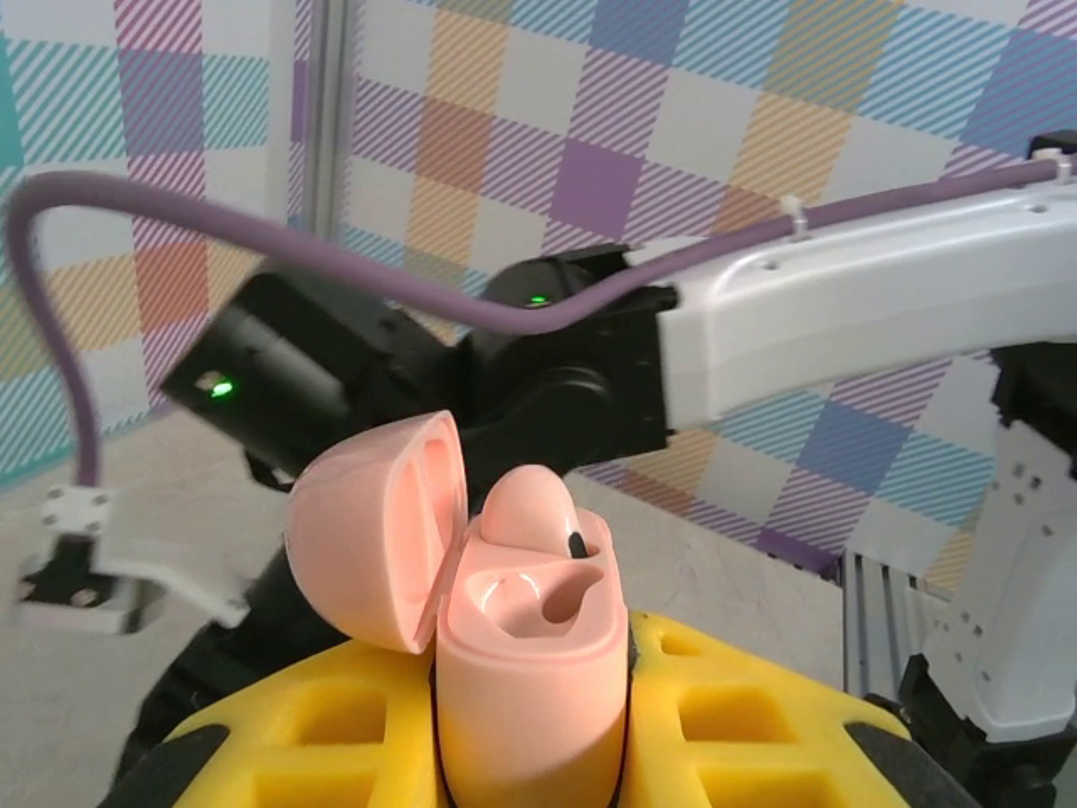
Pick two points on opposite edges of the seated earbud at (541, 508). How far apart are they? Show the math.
Actual size ≈ 1.2 cm
Edge pixels: (487, 499), (576, 515)
Apparent size = √((576 - 487)² + (515 - 499)²) = 90 px
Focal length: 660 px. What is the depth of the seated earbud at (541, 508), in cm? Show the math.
Depth = focal length × actual size / apparent size = 660 × 1.2 / 90 = 8.8 cm
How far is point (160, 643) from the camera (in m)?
0.467
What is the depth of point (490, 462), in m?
0.217
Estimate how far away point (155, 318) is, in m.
0.680
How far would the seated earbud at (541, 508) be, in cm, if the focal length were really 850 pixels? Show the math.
Depth = focal length × actual size / apparent size = 850 × 1.2 / 90 = 11.3 cm
